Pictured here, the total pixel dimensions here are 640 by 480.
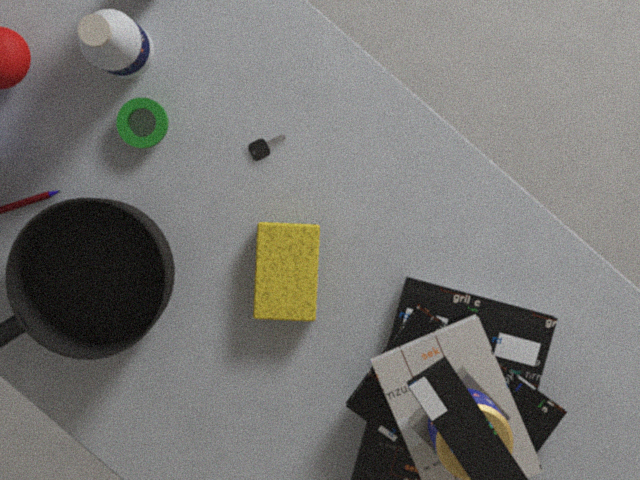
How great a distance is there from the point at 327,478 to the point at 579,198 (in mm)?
1022

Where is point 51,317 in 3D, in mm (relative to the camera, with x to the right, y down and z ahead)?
(-298, 86, 1574)

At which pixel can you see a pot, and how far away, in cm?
(87, 278), 157.2 cm

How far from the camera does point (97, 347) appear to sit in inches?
61.03

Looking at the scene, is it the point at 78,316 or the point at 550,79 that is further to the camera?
the point at 550,79

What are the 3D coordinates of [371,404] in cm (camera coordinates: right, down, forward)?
(5.6, 17.8, 153.7)

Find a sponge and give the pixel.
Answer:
(286,271)

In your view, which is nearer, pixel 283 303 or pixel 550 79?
pixel 283 303

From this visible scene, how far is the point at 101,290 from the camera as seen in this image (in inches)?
61.92

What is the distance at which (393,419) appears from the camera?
1.538 m

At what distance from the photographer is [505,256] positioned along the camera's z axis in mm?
1575

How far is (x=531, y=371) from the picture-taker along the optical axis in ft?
5.111

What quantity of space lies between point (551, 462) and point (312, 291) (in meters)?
0.331

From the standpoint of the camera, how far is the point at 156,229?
5.023 ft

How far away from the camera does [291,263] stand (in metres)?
1.545

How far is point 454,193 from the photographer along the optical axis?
5.157 ft

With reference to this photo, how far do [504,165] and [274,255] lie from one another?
3.220ft

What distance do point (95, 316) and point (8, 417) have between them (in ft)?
3.156
